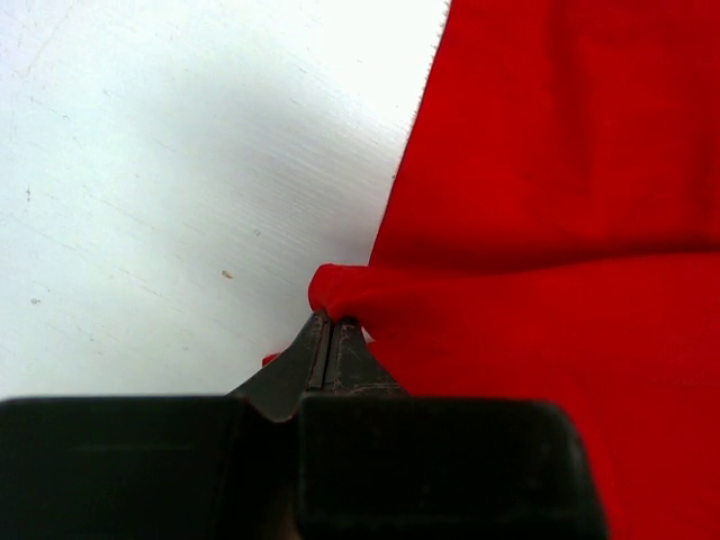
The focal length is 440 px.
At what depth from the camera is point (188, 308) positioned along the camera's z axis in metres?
0.24

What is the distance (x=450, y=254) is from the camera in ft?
0.72

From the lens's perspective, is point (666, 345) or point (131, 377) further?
point (131, 377)

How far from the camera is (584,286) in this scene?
21.0cm

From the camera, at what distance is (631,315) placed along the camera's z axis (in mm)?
209

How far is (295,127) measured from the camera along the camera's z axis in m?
0.21

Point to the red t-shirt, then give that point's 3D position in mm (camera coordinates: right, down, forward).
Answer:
[541,225], at (91, -23, 211)

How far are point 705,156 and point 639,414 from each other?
13.2 centimetres

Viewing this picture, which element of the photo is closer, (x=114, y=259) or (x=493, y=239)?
(x=493, y=239)

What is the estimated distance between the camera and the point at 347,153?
208mm

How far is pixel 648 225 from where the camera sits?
0.671 ft

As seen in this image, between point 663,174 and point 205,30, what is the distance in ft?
0.71

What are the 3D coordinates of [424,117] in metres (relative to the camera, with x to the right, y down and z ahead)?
(0.033, -0.071, 0.200)

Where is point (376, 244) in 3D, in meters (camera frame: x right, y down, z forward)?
(0.012, -0.015, 0.219)

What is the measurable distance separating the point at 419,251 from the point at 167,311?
5.65 inches

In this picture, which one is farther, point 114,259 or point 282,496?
point 114,259

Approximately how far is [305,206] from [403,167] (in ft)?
0.17

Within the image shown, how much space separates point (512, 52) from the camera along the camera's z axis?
7.50 inches
